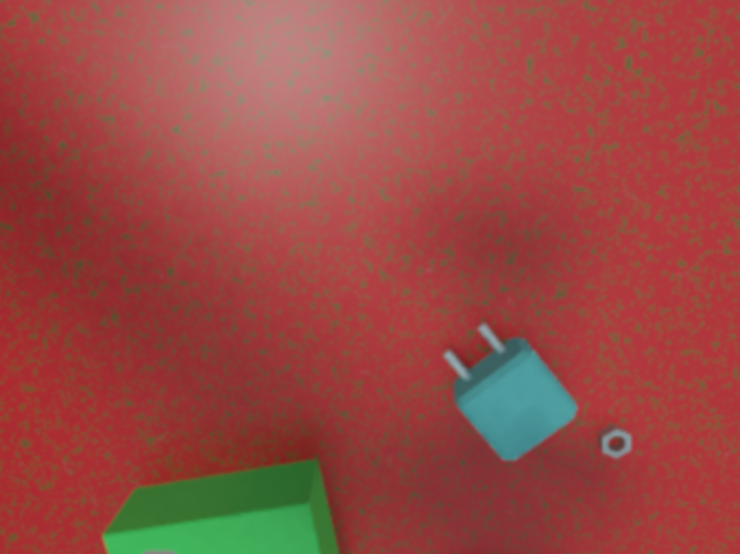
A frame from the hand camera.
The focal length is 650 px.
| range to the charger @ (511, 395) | 10.6 inches. |
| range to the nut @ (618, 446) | 11.8 inches. |
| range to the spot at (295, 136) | 10.8 inches. |
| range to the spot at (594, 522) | 12.2 inches. |
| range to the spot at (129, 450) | 12.0 inches. |
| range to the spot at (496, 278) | 11.2 inches. |
